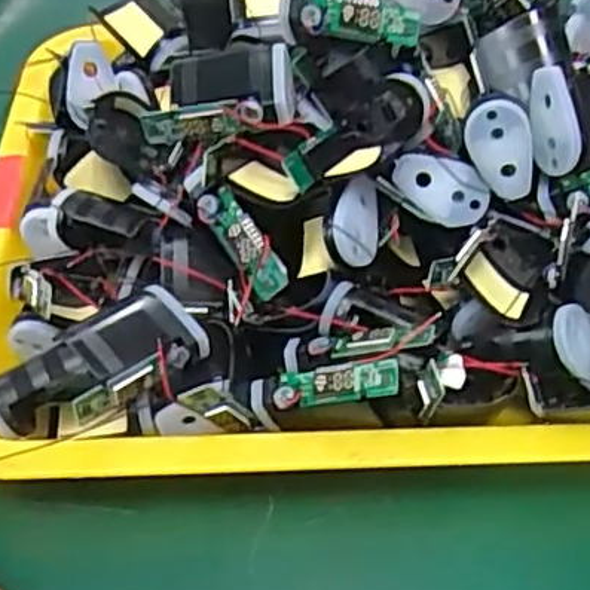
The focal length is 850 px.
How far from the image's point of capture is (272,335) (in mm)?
301

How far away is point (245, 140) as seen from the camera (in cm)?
29.8

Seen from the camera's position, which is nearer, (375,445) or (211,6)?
(375,445)

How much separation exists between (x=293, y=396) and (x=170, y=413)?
4.8cm

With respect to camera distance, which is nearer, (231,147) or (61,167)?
(231,147)

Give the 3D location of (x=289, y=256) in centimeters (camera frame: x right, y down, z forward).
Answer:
(-0.2, -1.4, 32.8)

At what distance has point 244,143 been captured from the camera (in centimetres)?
29.9

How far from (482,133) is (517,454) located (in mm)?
111

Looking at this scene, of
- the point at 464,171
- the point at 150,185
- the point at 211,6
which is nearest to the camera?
the point at 464,171

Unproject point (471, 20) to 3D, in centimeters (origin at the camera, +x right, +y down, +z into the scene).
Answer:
(7.0, -10.7, 33.8)

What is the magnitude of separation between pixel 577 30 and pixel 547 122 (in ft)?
0.207

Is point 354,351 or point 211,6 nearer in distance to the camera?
point 354,351

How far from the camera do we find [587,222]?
299 mm

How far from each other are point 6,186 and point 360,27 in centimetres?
16.3

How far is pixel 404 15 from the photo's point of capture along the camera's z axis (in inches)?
12.24

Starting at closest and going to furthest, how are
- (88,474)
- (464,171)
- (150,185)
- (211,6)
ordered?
1. (88,474)
2. (464,171)
3. (150,185)
4. (211,6)

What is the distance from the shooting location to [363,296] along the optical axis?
0.300m

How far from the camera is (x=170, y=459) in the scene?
0.278m

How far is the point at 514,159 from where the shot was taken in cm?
29.9

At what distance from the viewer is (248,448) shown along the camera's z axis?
28.1 cm

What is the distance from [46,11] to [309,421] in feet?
1.140

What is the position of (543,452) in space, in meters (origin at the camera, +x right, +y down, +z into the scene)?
(0.083, 0.053, 0.276)

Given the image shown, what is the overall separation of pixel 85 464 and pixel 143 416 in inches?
1.11
